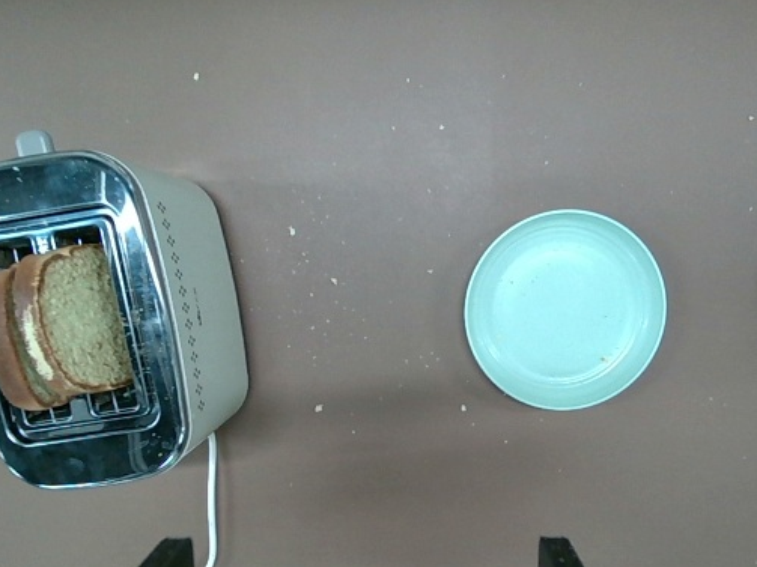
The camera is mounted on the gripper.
Q1. From the camera's view, does the gripper sit left or right of the toaster seen at (x=47, y=199)?
A1. Right.

Q2. Does going left move the gripper away from the bread slice seen at (x=63, y=294)? (Y/N)
A2. N.

Q3. On the screen, to get to the toaster seen at (x=47, y=199), which vertical direction does the bread slice seen at (x=63, y=294) need to take?
A3. Up.

